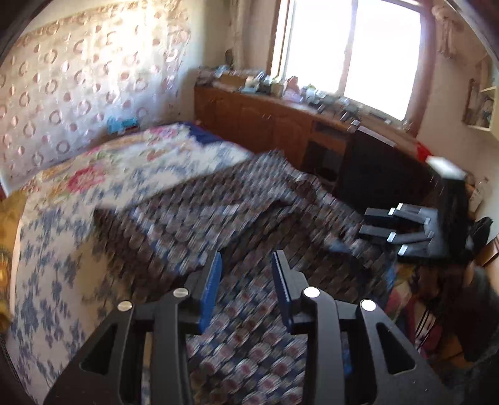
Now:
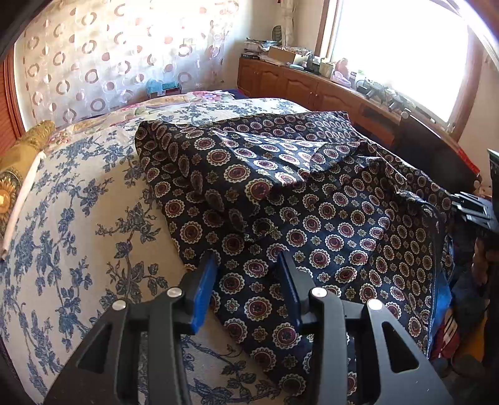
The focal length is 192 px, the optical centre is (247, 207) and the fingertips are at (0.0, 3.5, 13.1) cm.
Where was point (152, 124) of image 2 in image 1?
[102, 213]
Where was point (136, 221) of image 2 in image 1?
[106, 290]
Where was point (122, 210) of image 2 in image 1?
[95, 282]
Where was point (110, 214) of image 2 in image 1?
[88, 286]
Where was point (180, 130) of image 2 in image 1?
[121, 224]
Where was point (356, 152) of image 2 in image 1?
[273, 207]
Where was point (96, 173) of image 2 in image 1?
[70, 250]
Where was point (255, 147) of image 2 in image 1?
[171, 237]
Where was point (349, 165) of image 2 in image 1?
[259, 228]
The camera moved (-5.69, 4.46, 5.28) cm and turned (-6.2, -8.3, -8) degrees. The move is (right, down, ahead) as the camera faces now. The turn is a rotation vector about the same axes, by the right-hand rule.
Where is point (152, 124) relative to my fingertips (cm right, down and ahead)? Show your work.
Match in image 1: (102, 213)
Lens distortion: too large to triangulate
Estimated depth ≈ 17.1 cm
Right of the camera ≈ -10.0 cm
Down from the camera ≈ -8.8 cm
From the fingertips = (right, down, depth) - fingertips = (-10.0, -8.8, 17.1) - (0.0, 3.5, 13.1) = (-10.0, -12.3, 4.0) cm
Between the fingers? no
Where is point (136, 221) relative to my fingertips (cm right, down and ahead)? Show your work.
Match in image 1: (106, 290)
Lens distortion: too large to triangulate
Estimated depth ≈ 13.9 cm
Right of the camera ≈ -9.2 cm
Down from the camera ≈ 1.2 cm
From the fingertips = (right, down, depth) - fingertips = (-9.2, 1.2, 13.9) - (0.0, 3.5, 13.1) = (-9.2, -2.3, 0.8) cm
Between the fingers? no
